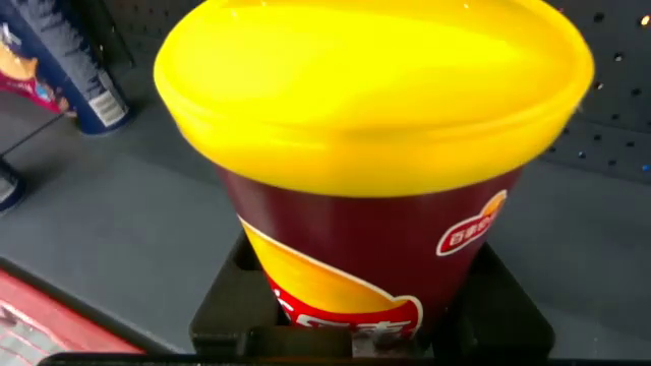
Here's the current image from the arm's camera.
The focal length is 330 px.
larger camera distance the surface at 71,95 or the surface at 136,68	the surface at 136,68
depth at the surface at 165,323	9.5 in
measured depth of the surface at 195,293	10.1 in
